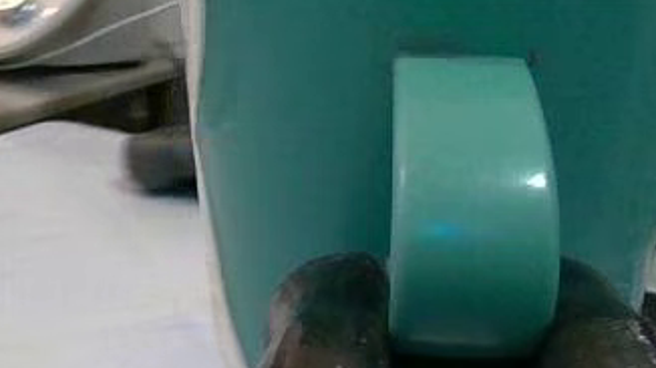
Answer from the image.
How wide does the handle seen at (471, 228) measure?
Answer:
Side to side, the width of the handle seen at (471, 228) is about 1.5 centimetres.
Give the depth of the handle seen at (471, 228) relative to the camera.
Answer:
From the lens, the handle seen at (471, 228) is about 7.5 centimetres away.
